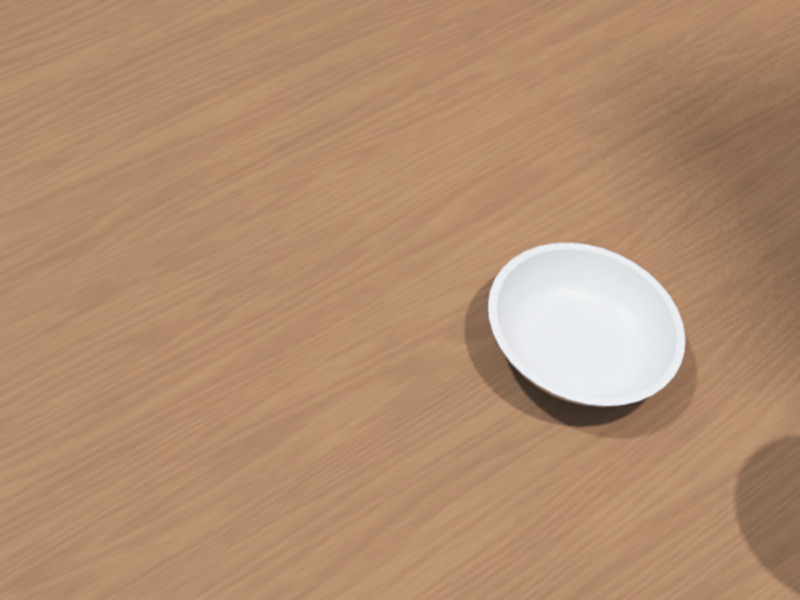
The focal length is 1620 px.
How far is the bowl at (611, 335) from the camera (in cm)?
61.4
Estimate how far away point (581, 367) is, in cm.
62.8
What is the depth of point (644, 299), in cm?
64.4
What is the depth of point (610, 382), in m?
0.626
